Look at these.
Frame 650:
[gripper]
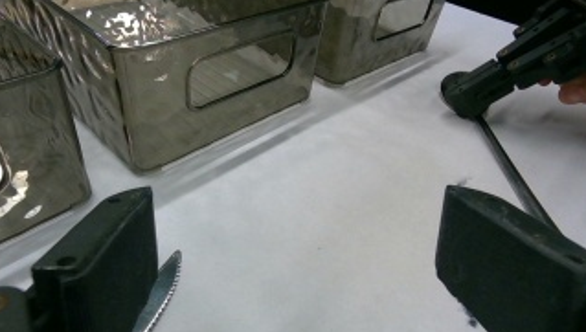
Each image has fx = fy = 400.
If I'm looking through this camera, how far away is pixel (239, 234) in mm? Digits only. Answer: 200
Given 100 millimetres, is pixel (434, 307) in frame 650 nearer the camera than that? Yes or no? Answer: no
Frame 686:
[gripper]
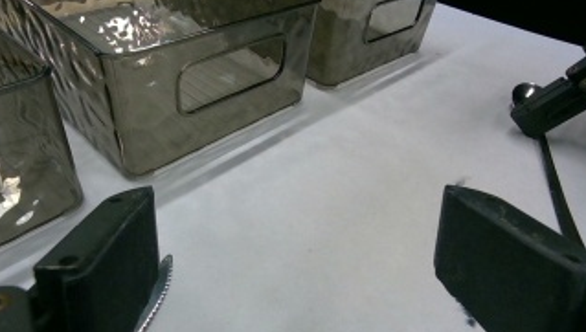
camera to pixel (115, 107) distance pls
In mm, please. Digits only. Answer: 193
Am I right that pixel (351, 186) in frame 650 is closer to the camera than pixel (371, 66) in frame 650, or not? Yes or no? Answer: yes
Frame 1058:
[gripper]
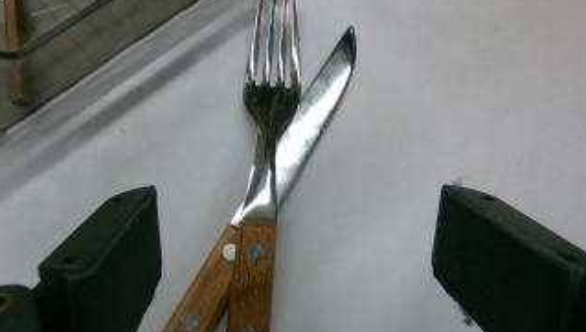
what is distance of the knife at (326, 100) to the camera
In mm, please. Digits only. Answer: 175
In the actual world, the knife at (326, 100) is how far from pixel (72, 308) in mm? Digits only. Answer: 135
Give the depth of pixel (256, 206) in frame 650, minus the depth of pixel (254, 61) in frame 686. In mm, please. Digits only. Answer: -37
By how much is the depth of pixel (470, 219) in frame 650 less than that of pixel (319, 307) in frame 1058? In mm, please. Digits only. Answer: 60
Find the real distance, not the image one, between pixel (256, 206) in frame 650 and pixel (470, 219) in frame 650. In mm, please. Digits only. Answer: 143
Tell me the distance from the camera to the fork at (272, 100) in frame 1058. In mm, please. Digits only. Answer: 171
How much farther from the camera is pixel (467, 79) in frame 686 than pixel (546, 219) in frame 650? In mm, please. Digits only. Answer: 138
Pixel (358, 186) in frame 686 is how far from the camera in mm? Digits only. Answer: 244
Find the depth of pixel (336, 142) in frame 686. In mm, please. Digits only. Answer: 276
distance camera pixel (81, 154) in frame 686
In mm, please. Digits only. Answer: 233
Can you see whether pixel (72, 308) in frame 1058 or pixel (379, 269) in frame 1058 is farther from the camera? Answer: pixel (379, 269) in frame 1058
